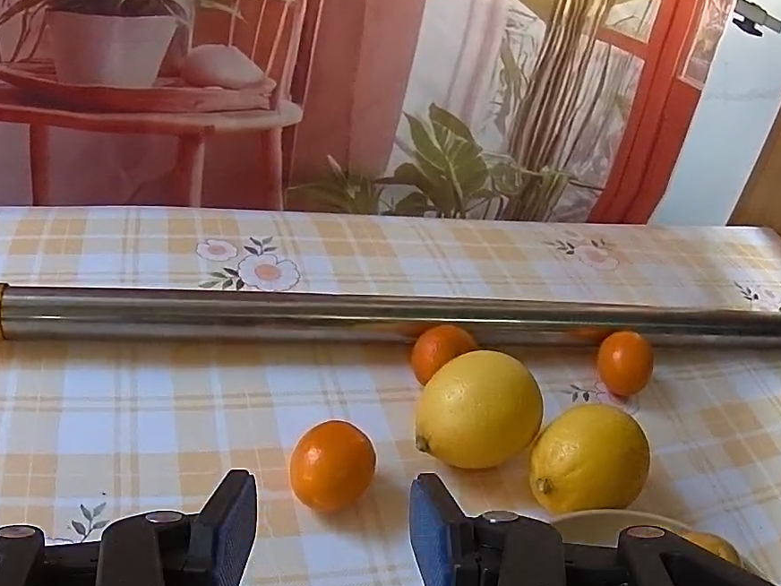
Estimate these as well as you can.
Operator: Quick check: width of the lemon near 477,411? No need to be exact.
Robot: 6 centimeters
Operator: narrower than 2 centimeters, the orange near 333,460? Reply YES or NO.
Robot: NO
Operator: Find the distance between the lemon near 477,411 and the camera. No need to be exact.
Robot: 29 centimeters
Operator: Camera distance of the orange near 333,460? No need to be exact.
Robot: 28 centimeters
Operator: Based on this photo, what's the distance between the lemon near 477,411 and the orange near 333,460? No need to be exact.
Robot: 7 centimeters
